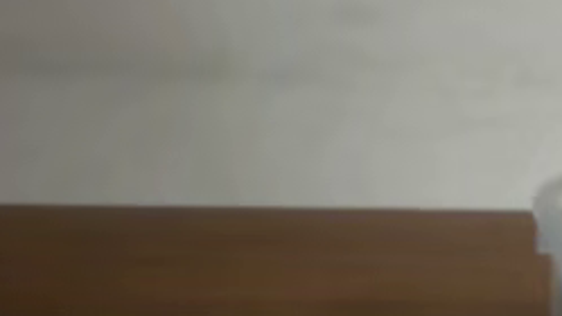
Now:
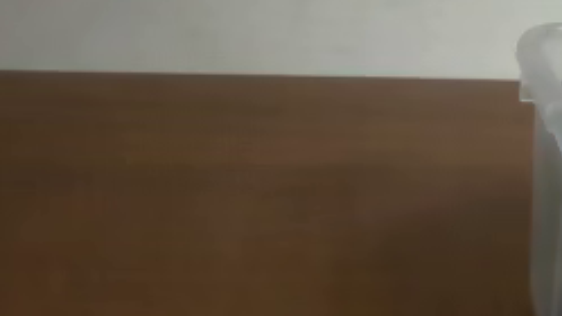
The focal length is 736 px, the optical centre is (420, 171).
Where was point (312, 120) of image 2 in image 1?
[331, 253]
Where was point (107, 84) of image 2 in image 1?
[132, 217]
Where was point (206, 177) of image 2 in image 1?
[229, 313]
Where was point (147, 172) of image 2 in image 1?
[172, 309]
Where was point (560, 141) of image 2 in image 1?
out of view
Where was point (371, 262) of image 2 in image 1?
out of view
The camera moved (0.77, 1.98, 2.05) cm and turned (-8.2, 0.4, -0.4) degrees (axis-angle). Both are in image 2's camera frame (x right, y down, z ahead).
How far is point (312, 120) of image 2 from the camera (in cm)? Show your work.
Same point in image 1: (331, 253)
Lens distortion: small
With the camera's turn undone = (331, 253) rotated by (8.2, -0.4, 0.4) degrees = (326, 147)
Disparity in y = 147 − 120 = 27 px
Pixels from centre = 147 − 171 = -24 px
Depth = (focal length × move down − pixels from centre × move ahead) ÷ disparity = (736 × 1.98 − (-24) × 2.05) ÷ 27 = (1457.28 − (-49.2)) ÷ 27 = 1506.48 ÷ 27 = 55.8 cm
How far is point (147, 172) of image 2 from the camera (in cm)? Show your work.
Same point in image 1: (172, 309)
Lens distortion: small
With the camera's turn undone = (172, 309) rotated by (8.2, -0.4, 0.4) degrees = (170, 201)
Disparity in y = 201 − 172 = 29 px
Pixels from centre = 201 − 171 = 30 px
Depth = (focal length × move down − pixels from centre × move ahead) ÷ disparity = (736 × 1.98 − 30 × 2.05) ÷ 29 = (1457.28 − 61.5) ÷ 29 = 1395.78 ÷ 29 = 48.1 cm
